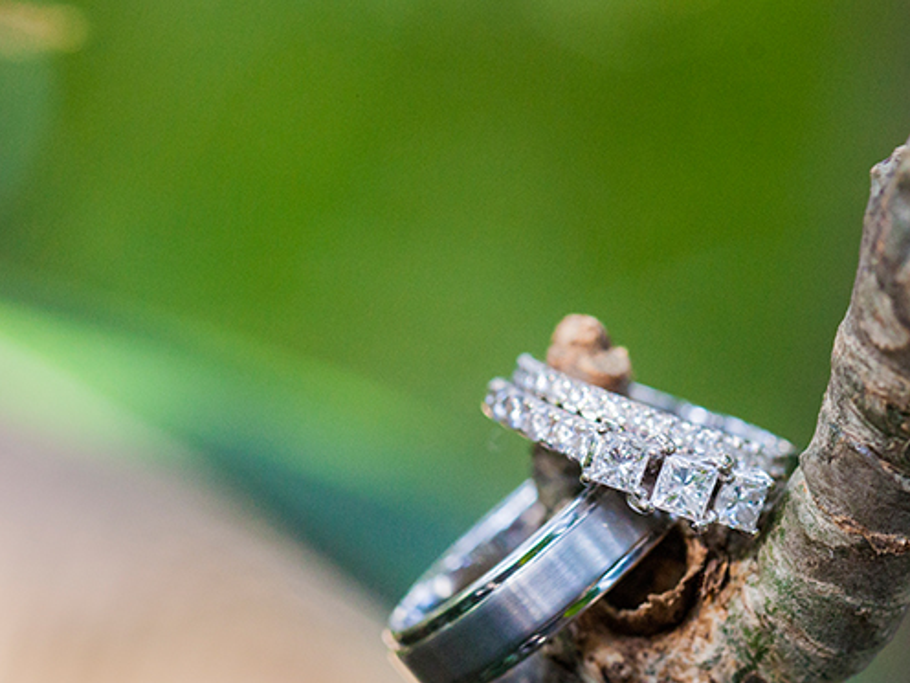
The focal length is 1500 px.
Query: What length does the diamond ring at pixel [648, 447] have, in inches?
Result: 0.8 in
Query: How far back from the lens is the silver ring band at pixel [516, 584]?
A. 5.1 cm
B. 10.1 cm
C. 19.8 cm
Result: B
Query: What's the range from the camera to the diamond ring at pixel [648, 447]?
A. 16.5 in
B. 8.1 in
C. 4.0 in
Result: C
